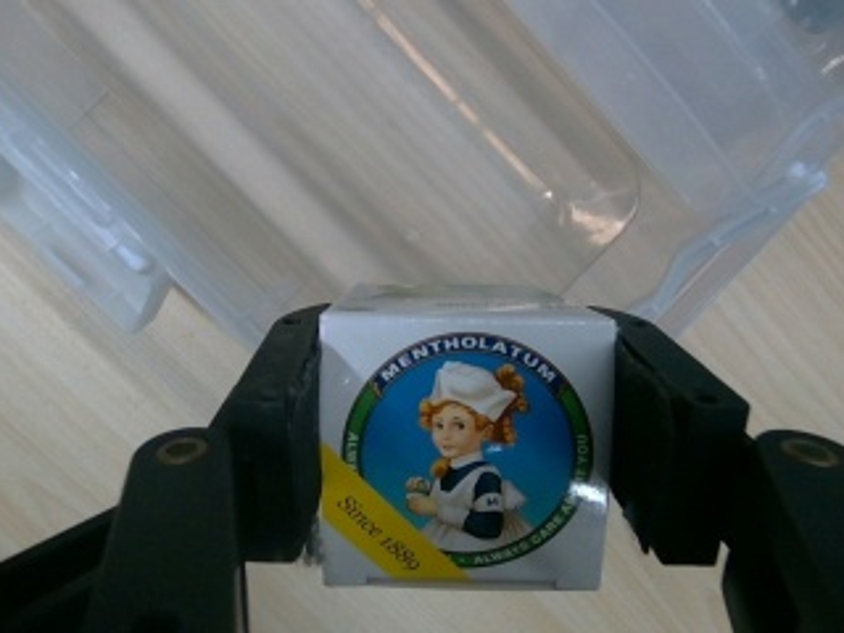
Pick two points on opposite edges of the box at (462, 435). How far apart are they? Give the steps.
True size ~ 4.3 cm
Edge pixels: (324, 434), (608, 438)
Apparent size = sqrt((608 - 324)**2 + (438 - 434)**2) = 284 px
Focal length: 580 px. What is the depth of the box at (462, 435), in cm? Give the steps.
Distance from the camera = focal length * true size / apparent size = 580 * 4.3 / 284 = 8.8 cm
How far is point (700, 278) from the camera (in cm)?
18.2
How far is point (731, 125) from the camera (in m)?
0.297
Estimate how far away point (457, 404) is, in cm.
8.4
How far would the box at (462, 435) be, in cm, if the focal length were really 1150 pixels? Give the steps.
Distance from the camera = focal length * true size / apparent size = 1150 * 4.3 / 284 = 17.4 cm
